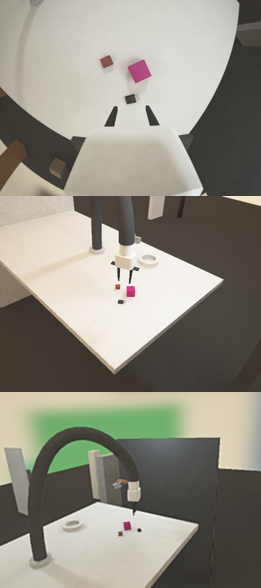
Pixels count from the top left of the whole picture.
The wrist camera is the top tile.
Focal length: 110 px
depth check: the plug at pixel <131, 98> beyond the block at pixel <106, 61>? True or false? True.
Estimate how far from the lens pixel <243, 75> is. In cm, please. 31.4 centimeters.
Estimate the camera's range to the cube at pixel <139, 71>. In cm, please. 19.4 centimeters.
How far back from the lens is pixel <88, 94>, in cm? 25.0 centimeters.
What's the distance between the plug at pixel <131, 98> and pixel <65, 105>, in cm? 19.3 centimeters.
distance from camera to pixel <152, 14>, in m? 0.180 meters.
